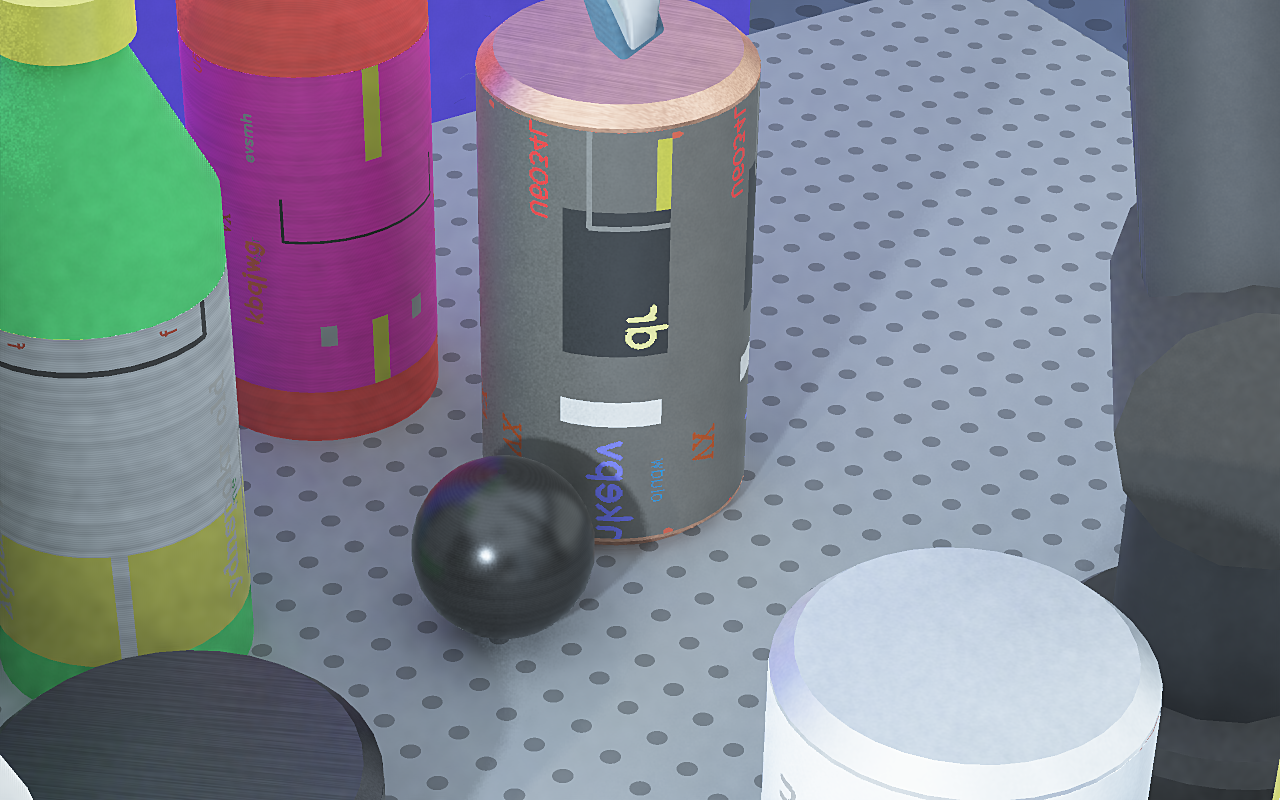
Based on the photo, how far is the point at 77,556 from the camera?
0.632m

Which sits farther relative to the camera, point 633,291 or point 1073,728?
point 633,291

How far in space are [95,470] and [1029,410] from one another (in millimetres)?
264

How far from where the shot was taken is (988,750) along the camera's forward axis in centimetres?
46.7

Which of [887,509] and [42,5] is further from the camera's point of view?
[887,509]

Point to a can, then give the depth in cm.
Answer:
(619, 259), 66.5 cm

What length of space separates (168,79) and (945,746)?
0.610 meters

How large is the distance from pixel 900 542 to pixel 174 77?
1.319 ft

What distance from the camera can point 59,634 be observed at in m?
0.646

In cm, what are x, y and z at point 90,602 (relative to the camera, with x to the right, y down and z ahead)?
(-12.1, 4.4, 63.9)

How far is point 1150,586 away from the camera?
0.602m

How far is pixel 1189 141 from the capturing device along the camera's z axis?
1.769 feet

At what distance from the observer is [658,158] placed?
65.2 centimetres

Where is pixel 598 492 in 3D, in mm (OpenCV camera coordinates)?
(-10, 22, 701)

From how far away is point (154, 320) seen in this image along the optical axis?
60.6 cm

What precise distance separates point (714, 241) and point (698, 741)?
0.377 ft

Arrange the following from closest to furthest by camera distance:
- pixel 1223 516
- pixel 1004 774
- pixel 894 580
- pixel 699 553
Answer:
pixel 1004 774, pixel 894 580, pixel 1223 516, pixel 699 553

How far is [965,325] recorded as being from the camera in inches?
31.55
